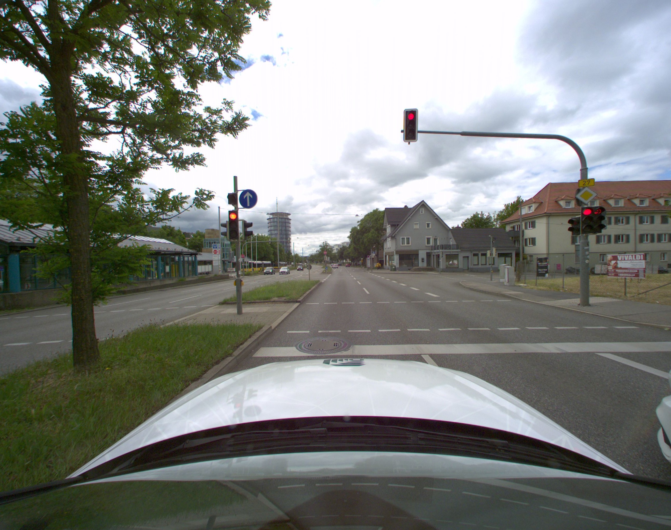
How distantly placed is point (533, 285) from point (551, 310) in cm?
736

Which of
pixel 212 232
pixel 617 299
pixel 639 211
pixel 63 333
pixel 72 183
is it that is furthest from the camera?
pixel 212 232

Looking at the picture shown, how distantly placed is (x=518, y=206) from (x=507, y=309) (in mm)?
47947

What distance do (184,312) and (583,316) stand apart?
12280 millimetres

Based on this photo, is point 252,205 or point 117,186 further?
point 252,205

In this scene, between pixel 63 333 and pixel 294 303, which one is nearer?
pixel 63 333

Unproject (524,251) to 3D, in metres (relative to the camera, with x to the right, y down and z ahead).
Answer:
(32.42, -2.12, 44.07)

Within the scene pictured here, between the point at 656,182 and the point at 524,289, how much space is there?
57.6m

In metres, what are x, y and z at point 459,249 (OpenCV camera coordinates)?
(18.71, -2.10, 39.22)

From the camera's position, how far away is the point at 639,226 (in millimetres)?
39497

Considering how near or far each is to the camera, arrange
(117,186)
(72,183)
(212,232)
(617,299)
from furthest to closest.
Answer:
(212,232) > (617,299) > (117,186) > (72,183)

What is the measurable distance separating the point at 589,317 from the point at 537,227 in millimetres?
43739

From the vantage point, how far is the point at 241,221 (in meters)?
7.78

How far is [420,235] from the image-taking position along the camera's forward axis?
143 ft

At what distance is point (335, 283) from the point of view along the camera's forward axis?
19.3 metres

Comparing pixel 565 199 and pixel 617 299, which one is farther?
pixel 565 199

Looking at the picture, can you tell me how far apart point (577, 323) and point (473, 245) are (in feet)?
122

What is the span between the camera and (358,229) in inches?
2383

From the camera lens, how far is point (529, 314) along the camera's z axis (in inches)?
286

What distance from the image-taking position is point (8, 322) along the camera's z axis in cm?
854

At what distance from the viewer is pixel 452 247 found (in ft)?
129

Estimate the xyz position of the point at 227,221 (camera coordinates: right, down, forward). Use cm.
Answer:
(-344, -127, 768)

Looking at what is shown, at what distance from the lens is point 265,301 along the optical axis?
32.5ft
